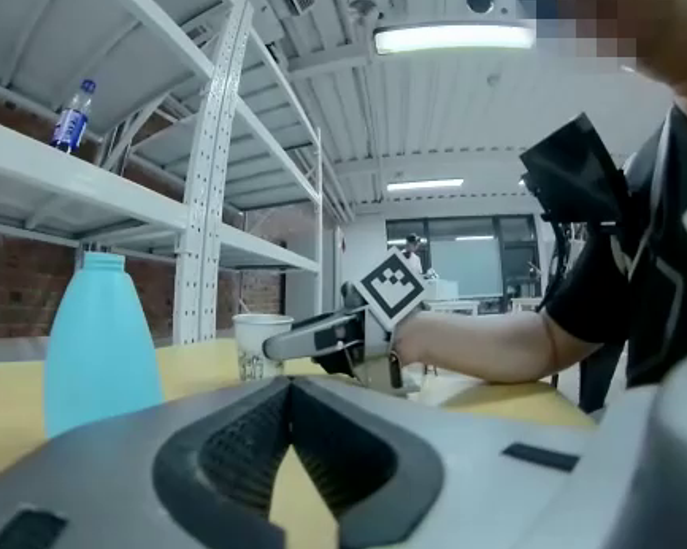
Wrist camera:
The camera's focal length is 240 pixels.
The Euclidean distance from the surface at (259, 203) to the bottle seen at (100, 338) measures 4.8 feet.
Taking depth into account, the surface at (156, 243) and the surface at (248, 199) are 2.6 feet apart.
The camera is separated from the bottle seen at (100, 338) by 0.3 feet.
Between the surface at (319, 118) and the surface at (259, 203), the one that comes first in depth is the surface at (259, 203).
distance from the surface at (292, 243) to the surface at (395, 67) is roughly 6.4 feet
